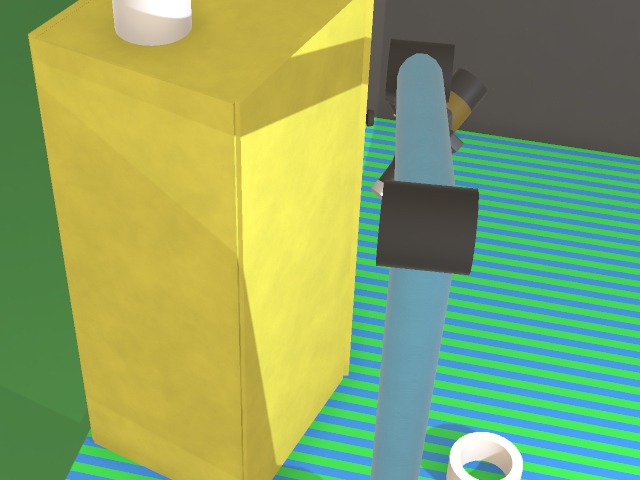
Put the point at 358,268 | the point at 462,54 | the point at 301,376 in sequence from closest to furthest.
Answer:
1. the point at 301,376
2. the point at 358,268
3. the point at 462,54

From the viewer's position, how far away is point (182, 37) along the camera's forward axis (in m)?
1.226

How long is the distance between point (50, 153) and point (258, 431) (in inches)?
18.65

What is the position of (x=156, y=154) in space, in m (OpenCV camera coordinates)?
(-0.182, -0.095, 1.230)

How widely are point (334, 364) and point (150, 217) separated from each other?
0.523 m

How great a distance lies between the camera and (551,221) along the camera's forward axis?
6.920 ft

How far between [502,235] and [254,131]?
988 mm

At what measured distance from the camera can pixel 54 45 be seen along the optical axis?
1.208m

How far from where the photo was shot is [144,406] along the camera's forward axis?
60.70 inches

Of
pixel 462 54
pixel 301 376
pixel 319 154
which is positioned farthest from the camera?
pixel 462 54

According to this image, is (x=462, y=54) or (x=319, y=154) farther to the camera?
(x=462, y=54)

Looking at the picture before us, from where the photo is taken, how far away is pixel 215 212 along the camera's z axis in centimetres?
123.8

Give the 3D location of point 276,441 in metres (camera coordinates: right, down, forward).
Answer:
(-0.063, 0.290, 1.587)

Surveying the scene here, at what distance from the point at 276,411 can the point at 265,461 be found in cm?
8.2

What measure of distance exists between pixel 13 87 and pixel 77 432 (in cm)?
152.6

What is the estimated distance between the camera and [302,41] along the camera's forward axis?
122.9 centimetres

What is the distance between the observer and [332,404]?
1741 mm

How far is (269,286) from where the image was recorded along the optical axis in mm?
1367

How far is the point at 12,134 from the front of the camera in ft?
11.322

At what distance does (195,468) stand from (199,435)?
79 millimetres

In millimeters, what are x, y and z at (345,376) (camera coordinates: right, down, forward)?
(41, 221, 1787)

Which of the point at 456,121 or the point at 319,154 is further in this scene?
the point at 456,121

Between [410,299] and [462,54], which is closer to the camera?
[410,299]
